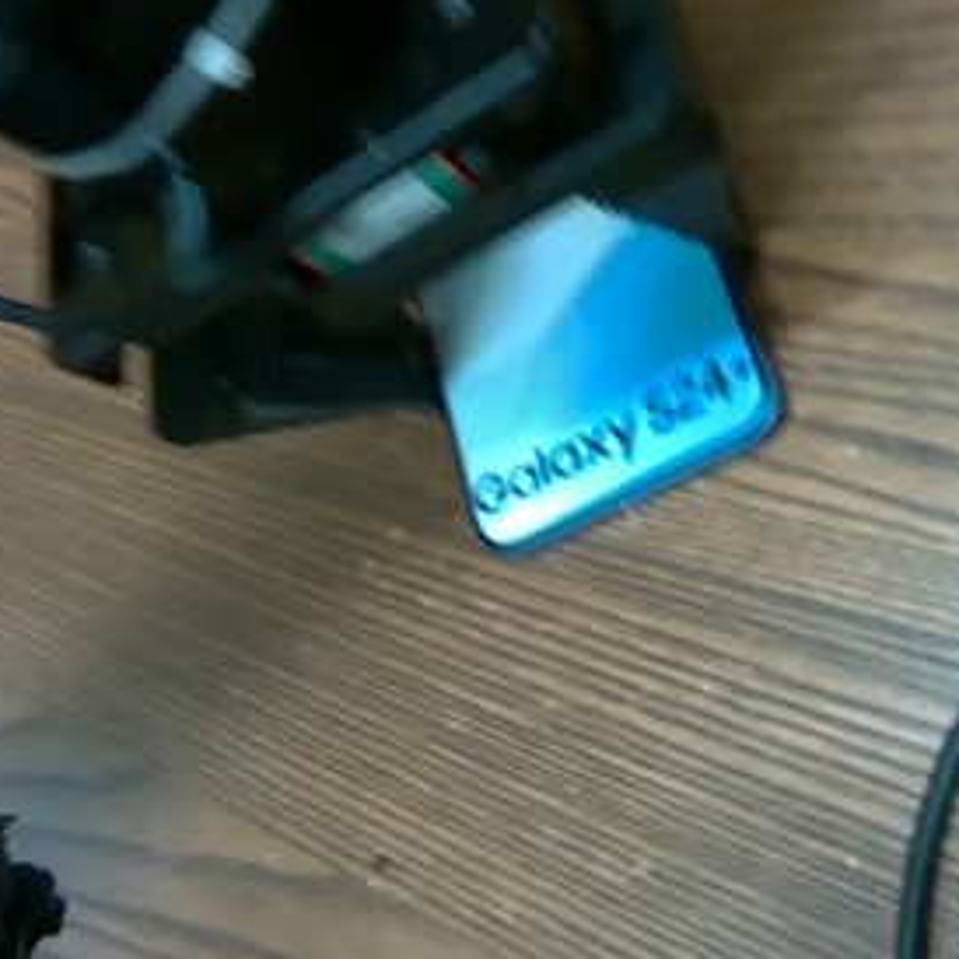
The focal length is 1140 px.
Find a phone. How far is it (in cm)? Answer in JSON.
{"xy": [603, 362], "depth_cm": 24.4}
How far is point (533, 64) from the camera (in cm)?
14.8
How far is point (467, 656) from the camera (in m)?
0.259
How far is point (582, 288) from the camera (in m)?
0.251
